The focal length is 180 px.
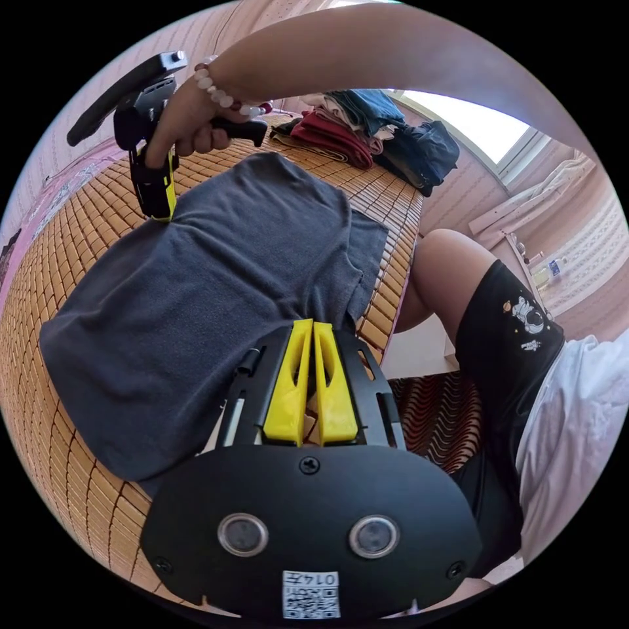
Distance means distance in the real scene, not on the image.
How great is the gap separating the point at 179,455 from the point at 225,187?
16.93 inches

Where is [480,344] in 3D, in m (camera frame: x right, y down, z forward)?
(0.338, 0.049, 0.291)

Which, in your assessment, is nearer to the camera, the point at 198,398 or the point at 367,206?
the point at 198,398

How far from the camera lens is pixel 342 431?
0.062 metres

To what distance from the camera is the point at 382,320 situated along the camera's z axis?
0.881ft

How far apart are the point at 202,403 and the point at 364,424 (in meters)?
0.168

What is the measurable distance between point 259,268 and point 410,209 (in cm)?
54.7

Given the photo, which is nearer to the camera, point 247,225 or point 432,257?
point 247,225

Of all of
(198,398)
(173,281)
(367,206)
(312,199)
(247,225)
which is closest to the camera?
(198,398)

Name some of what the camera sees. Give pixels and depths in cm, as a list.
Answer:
- sleeve (366, 249): 31.7 cm

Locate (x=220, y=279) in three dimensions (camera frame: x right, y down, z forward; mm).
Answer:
(-123, -52, 211)

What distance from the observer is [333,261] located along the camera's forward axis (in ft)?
0.910

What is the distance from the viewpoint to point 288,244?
26.5 cm

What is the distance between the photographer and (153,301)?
17.2 cm

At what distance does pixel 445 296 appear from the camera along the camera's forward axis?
0.368 metres

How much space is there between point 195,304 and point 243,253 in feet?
0.319

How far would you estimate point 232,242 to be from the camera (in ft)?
0.778

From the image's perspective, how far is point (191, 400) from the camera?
0.499 ft
